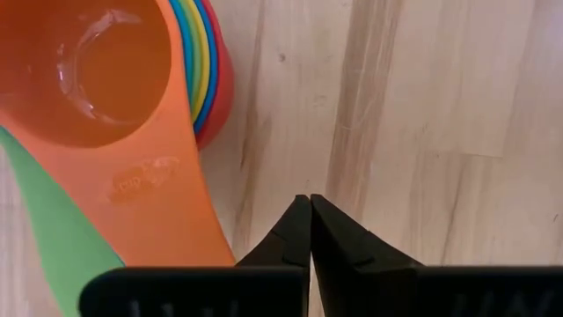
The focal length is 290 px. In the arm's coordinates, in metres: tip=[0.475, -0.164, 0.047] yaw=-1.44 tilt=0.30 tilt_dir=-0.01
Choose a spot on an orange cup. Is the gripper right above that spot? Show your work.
Orange cup: at (97, 70)
Where the gripper would land: (299, 192)
Error right in the picture ≈ -0.079 m
Error up in the picture ≈ 0.053 m
Picture right, in the arm's axes = (cos(yaw), sin(yaw)) = (cos(-1.44), sin(-1.44)) = (0.130, -0.991)
Picture up, in the arm's axes = (-sin(yaw), cos(yaw)) = (0.991, 0.130)
Move = error right · picture right + error up · picture up = -0.079 · (0.130, -0.991) + 0.053 · (0.991, 0.130) = (0.042, 0.085) m
Target = tip + move = (0.475, -0.164) + (0.042, 0.085) = (0.517, -0.079) m
Distance to move = √(0.042² + 0.085²) = 0.095 m
Lined up (within 0.02 m)? 0.095 ≥ 0.02, so no
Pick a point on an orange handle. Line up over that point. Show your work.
Orange handle: at (167, 202)
Where the gripper would land: (299, 192)
Error right in the picture ≈ -0.046 m
Error up in the picture ≈ 0.008 m (measured parallel to the ground, though from here the point appears below the landing spot)
Picture right, in the arm's axes = (cos(yaw), sin(yaw)) = (cos(-1.44), sin(-1.44)) = (0.130, -0.991)
Picture up, in the arm's axes = (-sin(yaw), cos(yaw)) = (0.991, 0.130)
Move = error right · picture right + error up · picture up = -0.046 · (0.130, -0.991) + 0.008 · (0.991, 0.130) = (0.002, 0.047) m
Target = tip + move = (0.475, -0.164) + (0.002, 0.047) = (0.477, -0.117) m
Distance to move = √(0.002² + 0.047²) = 0.047 m
Lined up before the move (within 0.02 m)? 0.047 ≥ 0.02, so no
